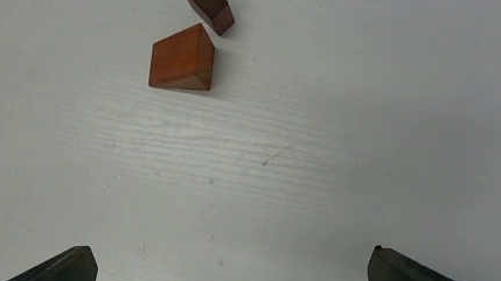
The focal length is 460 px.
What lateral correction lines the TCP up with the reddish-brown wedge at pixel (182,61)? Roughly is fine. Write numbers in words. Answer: three centimetres to the left
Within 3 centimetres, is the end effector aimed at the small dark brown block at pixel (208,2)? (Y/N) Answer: Y
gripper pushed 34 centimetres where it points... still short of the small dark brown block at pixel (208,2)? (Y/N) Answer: N
